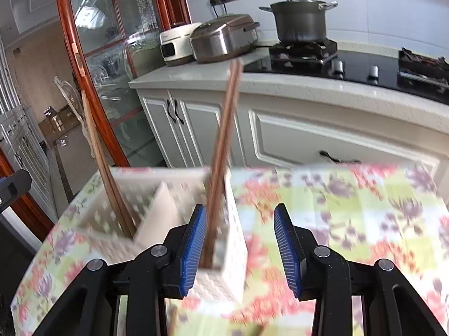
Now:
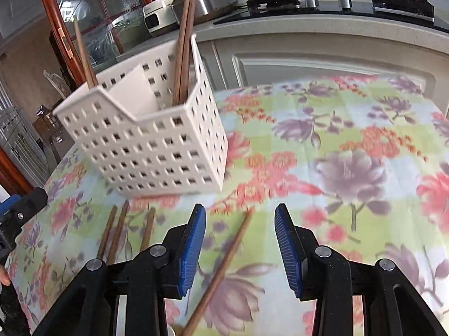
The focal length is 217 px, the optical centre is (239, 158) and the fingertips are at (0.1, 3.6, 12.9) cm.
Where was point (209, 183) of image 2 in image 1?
[229, 291]
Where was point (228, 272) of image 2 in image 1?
out of view
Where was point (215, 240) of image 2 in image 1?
out of view
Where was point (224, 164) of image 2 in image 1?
[243, 272]
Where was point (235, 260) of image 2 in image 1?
out of view
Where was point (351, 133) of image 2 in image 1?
[362, 250]
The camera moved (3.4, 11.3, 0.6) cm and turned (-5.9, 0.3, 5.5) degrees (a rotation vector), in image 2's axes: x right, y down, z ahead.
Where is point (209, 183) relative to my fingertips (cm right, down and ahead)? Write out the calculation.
Match in image 1: (229, 291)
Lens distortion: too large to triangulate
Estimated depth ≈ 21.8 cm
Right of the camera = (x - centre x) · depth / focal length = (209 - 239) · 21.8 / 217 = -3.0 cm
Down from the camera = (y - centre y) · depth / focal length = (183 - 158) · 21.8 / 217 = 2.5 cm
Offset = (right, down, depth) - fingertips = (-3.0, 2.5, 21.8) - (0.1, 3.6, 12.9) = (-3.1, -1.1, 8.9) cm
Between the fingers? no
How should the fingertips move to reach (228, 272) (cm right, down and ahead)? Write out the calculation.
Match in image 1: out of view, so can't triangulate
Estimated depth ≈ 16.3 cm
Right of the camera ≈ -0.9 cm
Down from the camera ≈ 9.6 cm
Offset = (right, down, depth) - fingertips = (-0.9, 9.6, 16.3) - (0.1, 3.6, 12.9) = (-1.0, 6.0, 3.4) cm
Between the fingers? no
